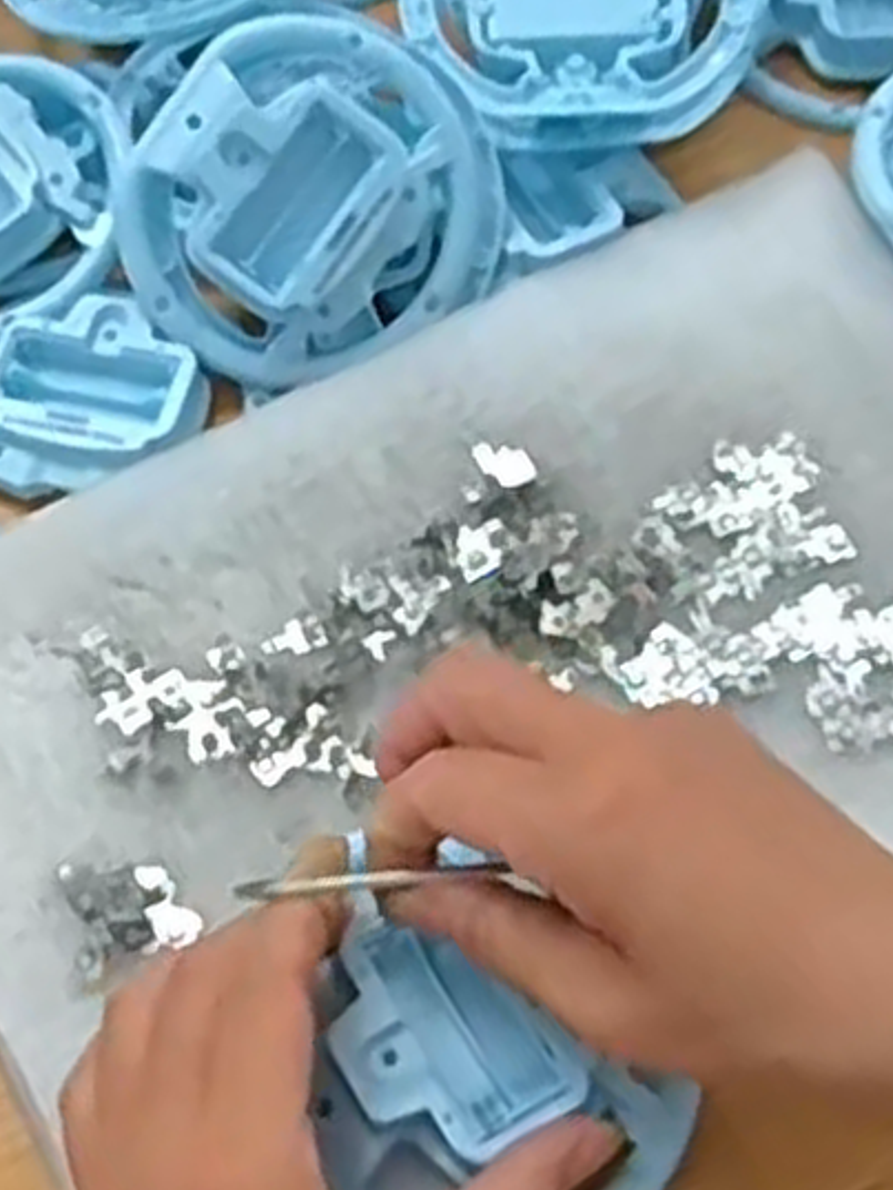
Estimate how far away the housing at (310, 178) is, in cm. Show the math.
Opposite edges: (115, 199), (504, 202)
Actual span ≈ 11.3 cm
Apparent span = √((504 − 115)² + (202 − 199)²) = 389 px
Focal length ≈ 1620 px
Distance = focal length × actual span / apparent span = 1620 × 11.3 / 389 = 47.1 cm
